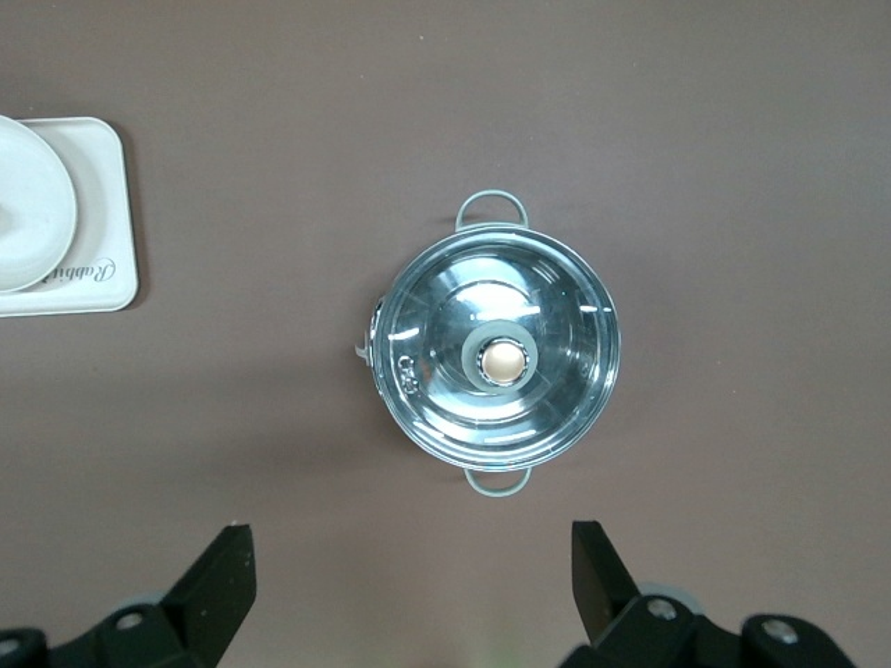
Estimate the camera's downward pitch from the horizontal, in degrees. 84
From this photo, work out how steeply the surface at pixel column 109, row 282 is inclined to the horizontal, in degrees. 1
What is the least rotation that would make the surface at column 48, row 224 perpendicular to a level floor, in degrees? 89
